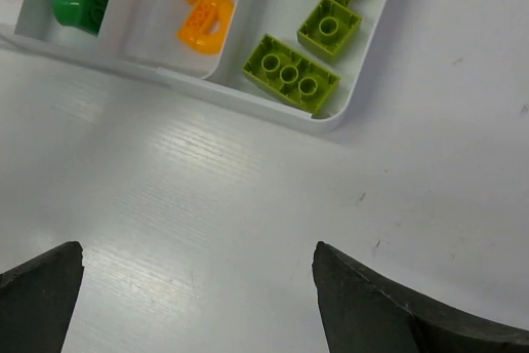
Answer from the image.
Judging by the picture, is the gripper right of the green brick at (x=330, y=27) or left of it? Left
So if the arm pushes the gripper 90 millimeters forward, do the fingertips end up past the green brick at (x=330, y=27) or not? Yes or no? No
